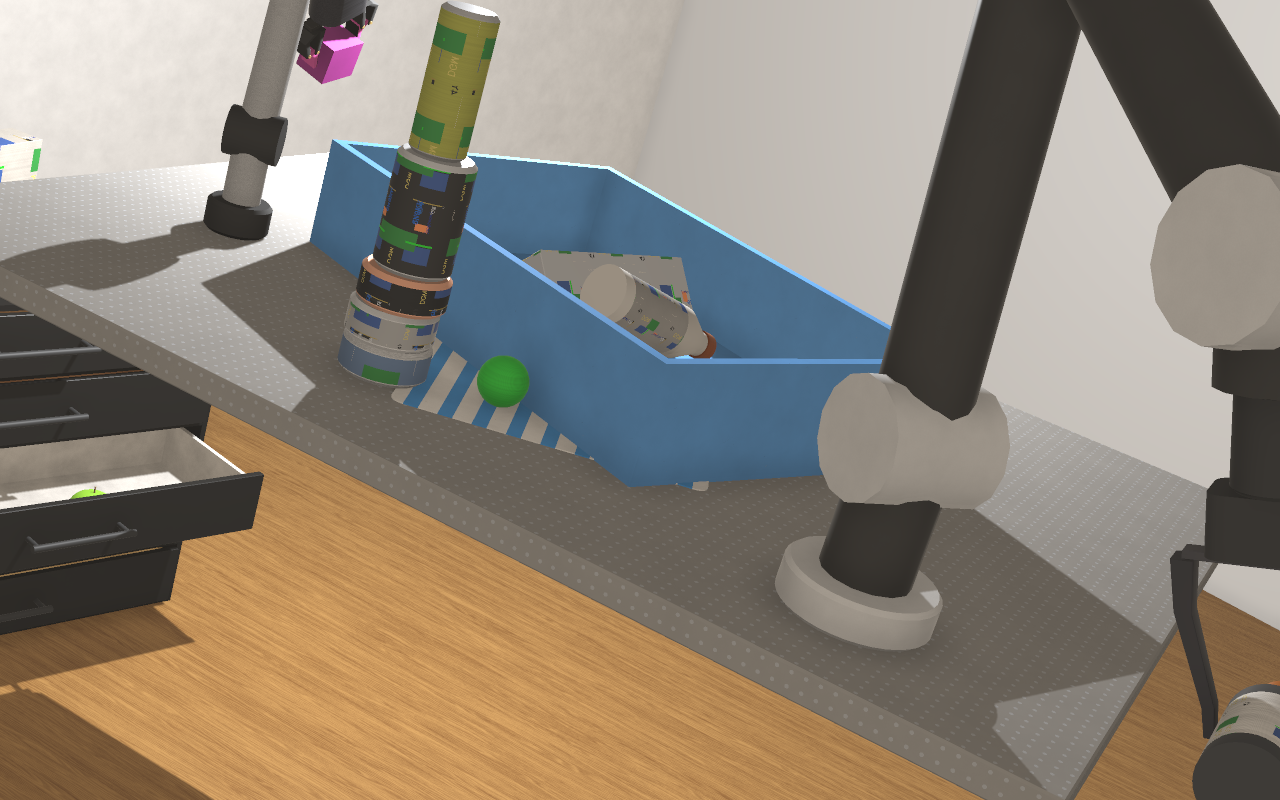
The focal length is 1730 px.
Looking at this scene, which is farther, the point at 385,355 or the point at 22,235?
the point at 22,235

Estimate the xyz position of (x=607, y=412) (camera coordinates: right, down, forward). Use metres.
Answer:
(-0.029, 0.011, 1.553)

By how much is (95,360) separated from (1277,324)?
2.064 metres

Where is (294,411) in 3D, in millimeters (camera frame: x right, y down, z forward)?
(-296, 10, 1481)

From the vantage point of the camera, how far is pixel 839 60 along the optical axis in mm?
5033

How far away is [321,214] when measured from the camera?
6.289 feet

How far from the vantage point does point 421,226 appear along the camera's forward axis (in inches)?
60.51

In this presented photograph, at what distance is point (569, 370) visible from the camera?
159.2 cm

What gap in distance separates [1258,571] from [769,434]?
10.282 feet

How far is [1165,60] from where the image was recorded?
3.518ft

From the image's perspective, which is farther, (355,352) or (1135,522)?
(1135,522)

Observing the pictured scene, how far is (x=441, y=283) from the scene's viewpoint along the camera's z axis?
157.2 centimetres

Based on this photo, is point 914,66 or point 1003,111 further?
point 914,66

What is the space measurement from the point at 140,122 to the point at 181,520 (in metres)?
1.718

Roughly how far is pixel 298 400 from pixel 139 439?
1467 millimetres

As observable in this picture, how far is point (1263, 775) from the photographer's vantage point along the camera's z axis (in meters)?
0.992

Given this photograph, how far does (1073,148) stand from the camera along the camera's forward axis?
4.593 meters
